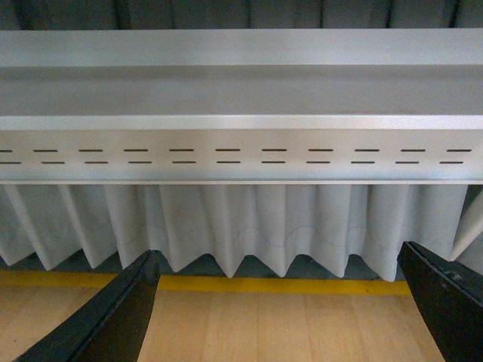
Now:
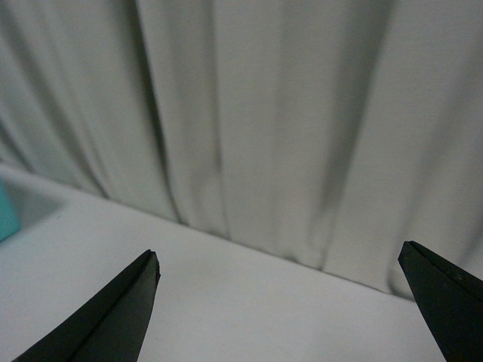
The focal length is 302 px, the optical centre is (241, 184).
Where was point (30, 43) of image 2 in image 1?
out of view
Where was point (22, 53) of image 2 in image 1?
out of view
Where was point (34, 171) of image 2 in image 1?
out of view
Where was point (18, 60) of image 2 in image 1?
out of view
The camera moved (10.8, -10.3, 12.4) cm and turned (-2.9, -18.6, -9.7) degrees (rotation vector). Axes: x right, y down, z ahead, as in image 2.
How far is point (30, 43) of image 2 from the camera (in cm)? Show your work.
Same point in image 1: out of view, so can't triangulate
Estimated depth ≈ 37.9 cm
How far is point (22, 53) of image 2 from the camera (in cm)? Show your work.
Same point in image 1: out of view, so can't triangulate
Estimated depth ≈ 39.6 cm
